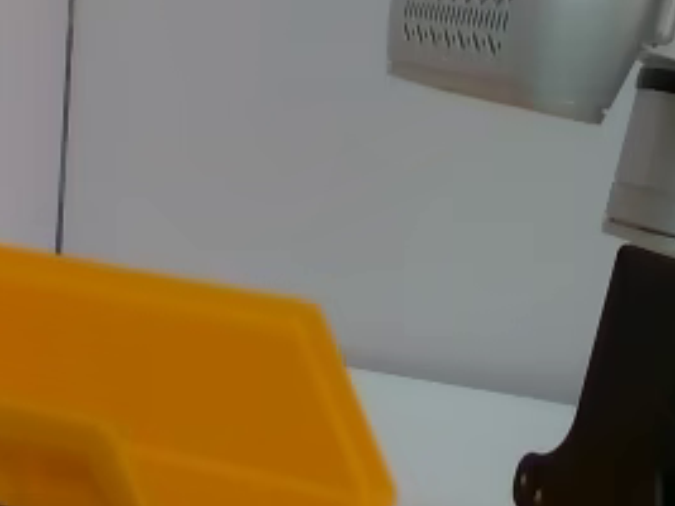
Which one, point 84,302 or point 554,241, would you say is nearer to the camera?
point 84,302

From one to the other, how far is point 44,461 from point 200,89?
0.48 meters

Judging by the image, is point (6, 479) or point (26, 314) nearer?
point (6, 479)

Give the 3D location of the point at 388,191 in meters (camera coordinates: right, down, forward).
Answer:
(0.028, -0.034, 0.839)

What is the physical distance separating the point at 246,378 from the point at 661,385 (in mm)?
162

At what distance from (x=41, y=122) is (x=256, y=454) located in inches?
15.31

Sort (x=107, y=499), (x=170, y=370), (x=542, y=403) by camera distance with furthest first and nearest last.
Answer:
(x=542, y=403), (x=170, y=370), (x=107, y=499)

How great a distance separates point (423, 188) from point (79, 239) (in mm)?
205

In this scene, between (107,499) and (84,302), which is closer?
(107,499)

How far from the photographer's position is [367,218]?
84.5 centimetres

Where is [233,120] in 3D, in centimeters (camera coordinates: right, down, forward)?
(-5.7, -7.4, 85.5)

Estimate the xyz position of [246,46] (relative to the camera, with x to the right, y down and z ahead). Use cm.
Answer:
(-5.0, -11.3, 84.4)

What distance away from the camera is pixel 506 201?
2.698 feet

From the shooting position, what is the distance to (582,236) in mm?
815

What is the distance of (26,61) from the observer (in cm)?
83.3

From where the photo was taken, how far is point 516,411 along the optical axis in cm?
80.0

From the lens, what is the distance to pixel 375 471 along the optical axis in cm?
51.3

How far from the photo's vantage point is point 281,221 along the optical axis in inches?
33.82

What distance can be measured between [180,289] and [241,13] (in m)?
0.35

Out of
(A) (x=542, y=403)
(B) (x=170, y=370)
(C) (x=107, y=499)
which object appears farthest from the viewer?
(A) (x=542, y=403)

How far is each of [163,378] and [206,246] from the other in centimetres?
34.8

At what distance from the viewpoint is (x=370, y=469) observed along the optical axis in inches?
20.18

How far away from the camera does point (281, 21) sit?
0.84 m
